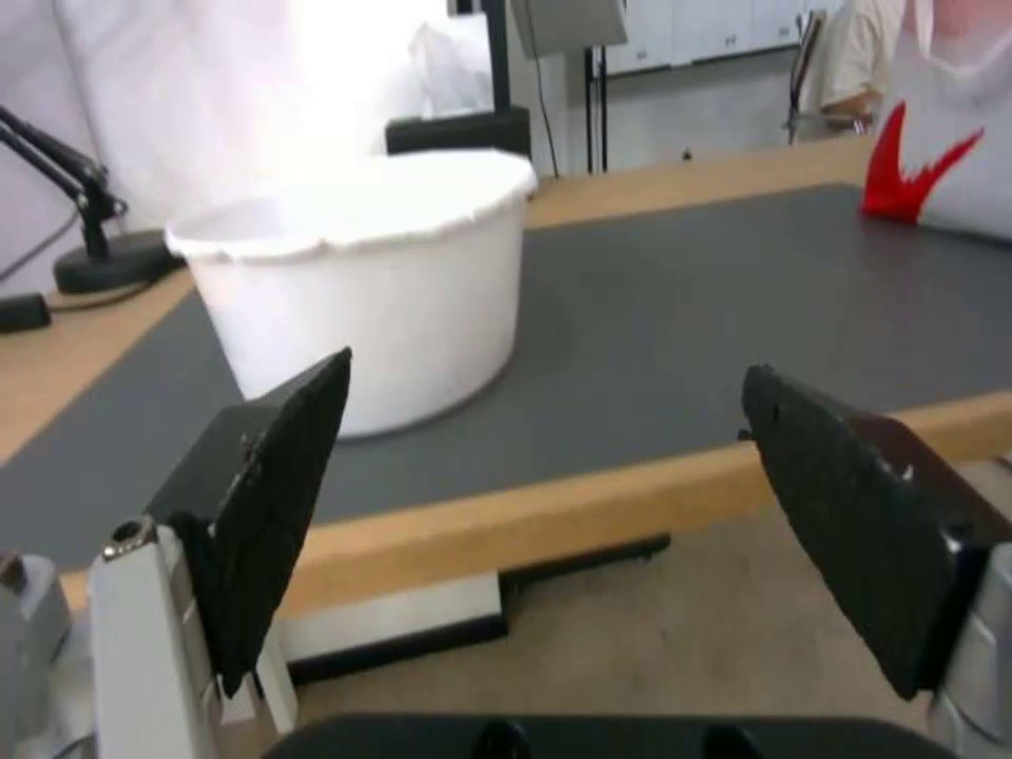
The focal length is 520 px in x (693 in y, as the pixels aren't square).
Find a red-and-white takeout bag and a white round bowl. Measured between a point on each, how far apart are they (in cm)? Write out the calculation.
Red-and-white takeout bag: at (939, 157), depth ~ 44.5 cm
White round bowl: at (369, 286), depth ~ 26.3 cm
Offset across the image ~ 46.3 cm
Depth offset = 44.5 - 26.3 = 18.2 cm
Straight-line distance = sqrt(offset across the image**2 + depth offset**2) = sqrt(46.3**2 + 18.2**2) = 49.7 cm
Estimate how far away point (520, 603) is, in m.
1.286
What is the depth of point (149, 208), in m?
0.786
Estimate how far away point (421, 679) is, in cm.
115.8
